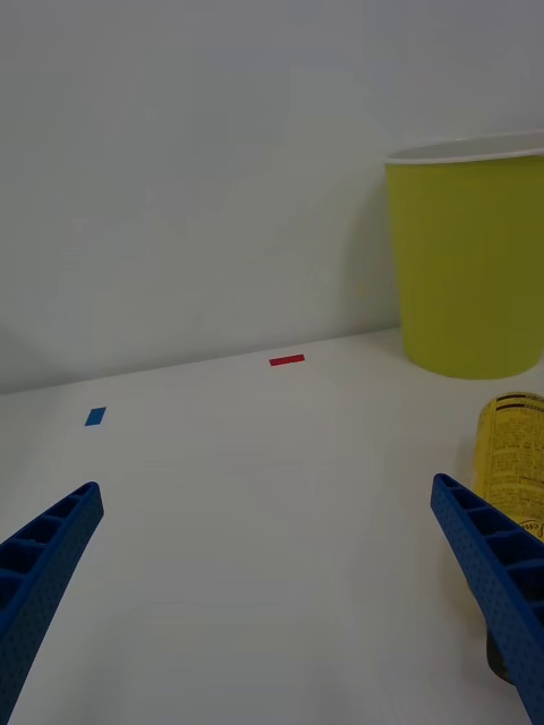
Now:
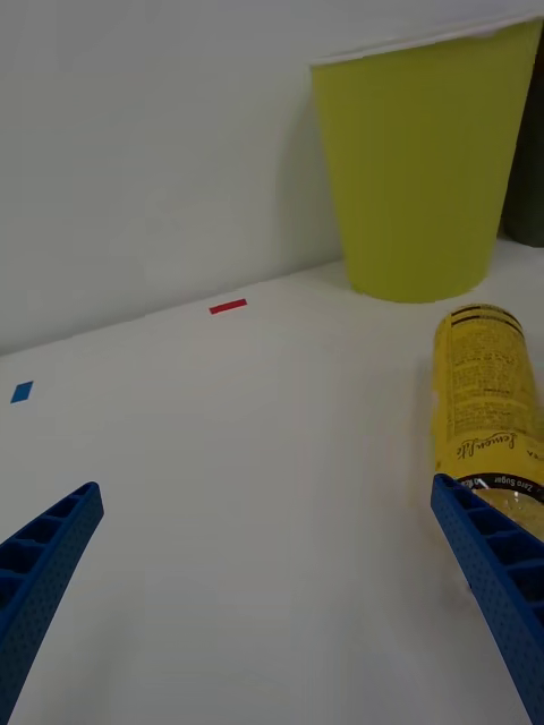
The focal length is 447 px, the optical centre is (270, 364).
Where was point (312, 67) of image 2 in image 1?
[386, 164]
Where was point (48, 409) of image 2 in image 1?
[116, 435]
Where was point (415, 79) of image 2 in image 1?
[481, 186]
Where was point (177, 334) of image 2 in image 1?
[237, 381]
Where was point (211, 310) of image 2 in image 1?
[270, 362]
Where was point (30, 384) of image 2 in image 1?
[102, 410]
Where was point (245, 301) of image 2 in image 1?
[303, 357]
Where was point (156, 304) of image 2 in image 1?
[222, 350]
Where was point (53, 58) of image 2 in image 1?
[169, 139]
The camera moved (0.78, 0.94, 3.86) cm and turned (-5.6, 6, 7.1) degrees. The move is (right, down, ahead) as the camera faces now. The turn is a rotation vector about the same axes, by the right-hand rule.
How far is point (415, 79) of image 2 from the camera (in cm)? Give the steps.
Same point in image 1: (481, 186)
Lens distortion: small
Without the rotation = (481, 186) rotated by (5.6, -6, -7.1) degrees = (409, 119)
Parallax in y = 119 - 79 = 40 px
Pixels from centre = 119 - 364 = -245 px
Depth = (focal length · move down - pixels from centre · move ahead) / parallax = (447 · 0.94 - (-245) · 3.86) / 40 = (420.18 - (-945.7)) / 40 = 1365.88 / 40 = 34.1 cm
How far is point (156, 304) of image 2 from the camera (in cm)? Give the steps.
Same point in image 1: (222, 350)
Lens distortion: small
Without the rotation = (222, 350) rotated by (5.6, -6, -7.1) degrees = (169, 315)
Parallax in x = 169 - 156 = 13 px
Pixels from centre = 169 - 270 = -101 px
Depth = (focal length · move right - pixels from centre · move ahead) / parallax = (447 · 0.78 - (-101) · 3.86) / 13 = (348.66 - (-389.86)) / 13 = 738.52 / 13 = 56.8 cm
